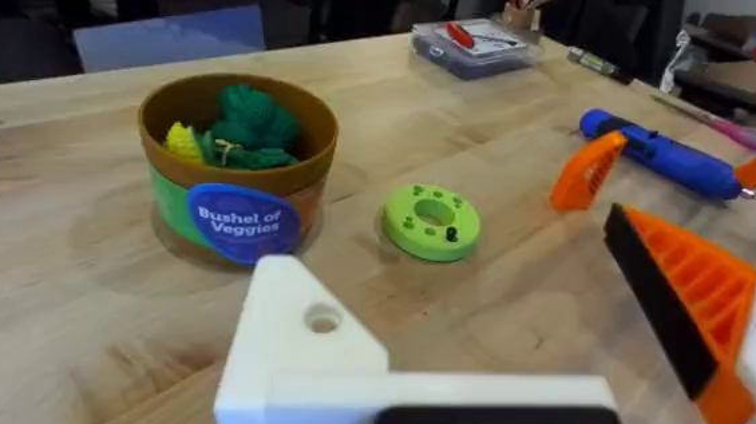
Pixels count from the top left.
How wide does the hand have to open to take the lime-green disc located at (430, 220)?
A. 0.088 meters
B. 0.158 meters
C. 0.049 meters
A

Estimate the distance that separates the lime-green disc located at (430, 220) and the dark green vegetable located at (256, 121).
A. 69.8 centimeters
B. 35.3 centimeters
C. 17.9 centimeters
C

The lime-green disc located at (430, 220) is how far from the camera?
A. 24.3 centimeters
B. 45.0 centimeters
B

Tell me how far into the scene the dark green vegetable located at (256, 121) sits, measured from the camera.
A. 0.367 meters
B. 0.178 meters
A

